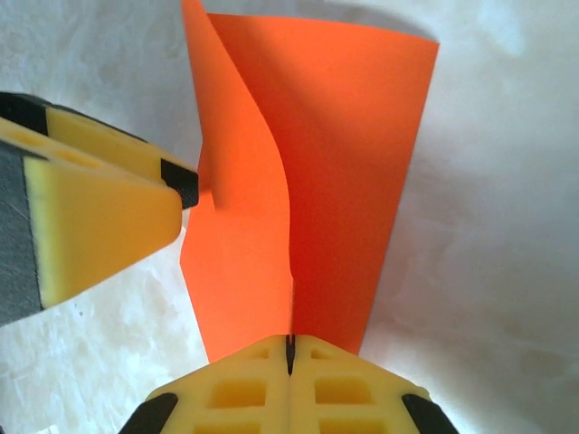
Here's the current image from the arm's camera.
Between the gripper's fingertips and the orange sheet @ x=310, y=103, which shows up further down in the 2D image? the gripper's fingertips
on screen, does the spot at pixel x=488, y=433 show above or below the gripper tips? below
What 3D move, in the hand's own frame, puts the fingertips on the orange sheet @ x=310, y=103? right 0.7cm / up 5.6cm / forward 5.8cm
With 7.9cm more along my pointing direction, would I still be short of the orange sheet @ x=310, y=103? no
